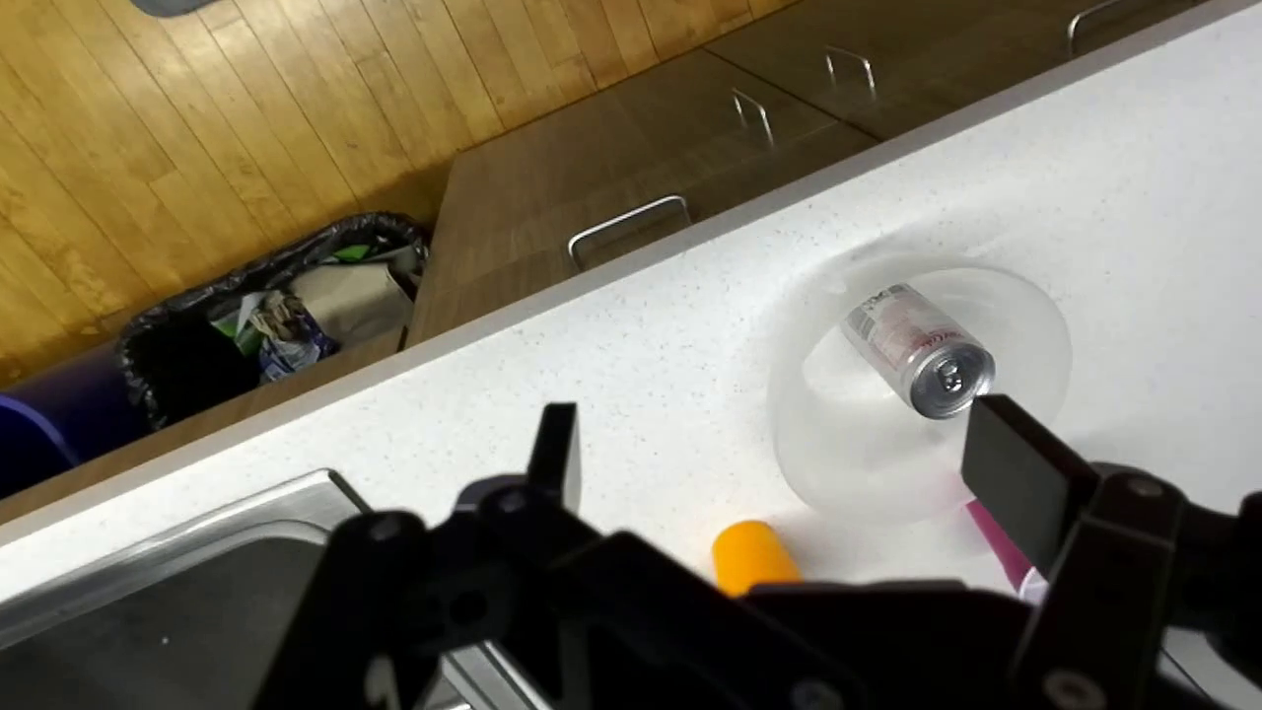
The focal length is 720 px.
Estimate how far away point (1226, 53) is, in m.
0.470
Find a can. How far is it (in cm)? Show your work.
Location: (913, 343)
Edges: (885, 381), (953, 320)
Size in the image = √((953 - 885)² + (381 - 320)²) = 91 px
Physical size ≈ 5.3 cm
Depth = focal length · physical size / size in the image = 720 · 5.3 / 91 = 41.9 cm
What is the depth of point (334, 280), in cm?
88.3
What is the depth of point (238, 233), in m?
1.263
